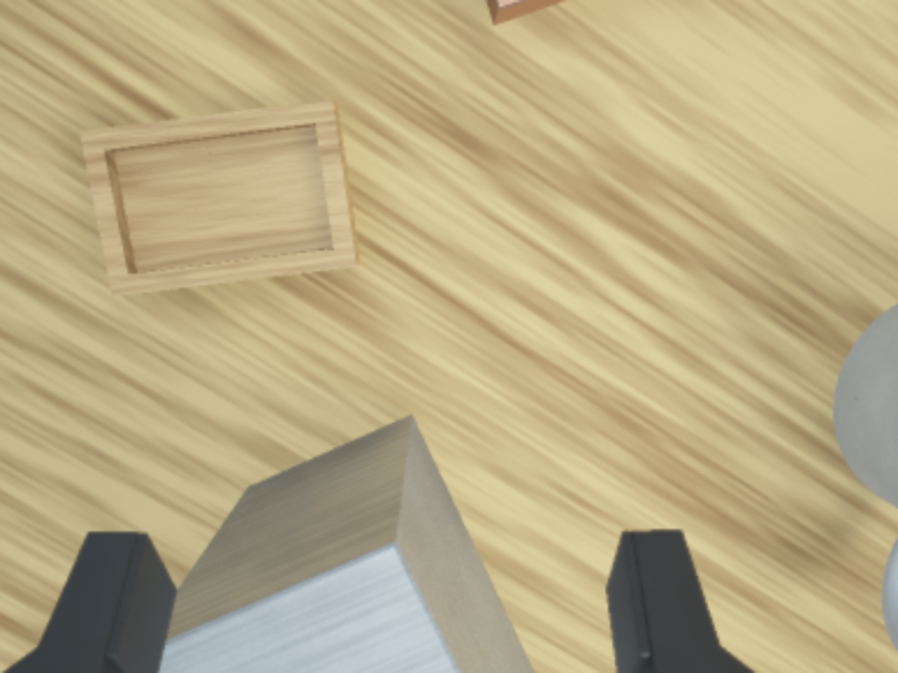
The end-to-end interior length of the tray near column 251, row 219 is 0.063 metres.
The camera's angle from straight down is 8°.
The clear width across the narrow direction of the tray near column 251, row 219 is 0.037 metres.
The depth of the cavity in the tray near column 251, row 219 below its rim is 0.008 metres.
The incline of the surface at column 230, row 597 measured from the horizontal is 90°.
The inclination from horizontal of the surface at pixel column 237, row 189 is 0°.
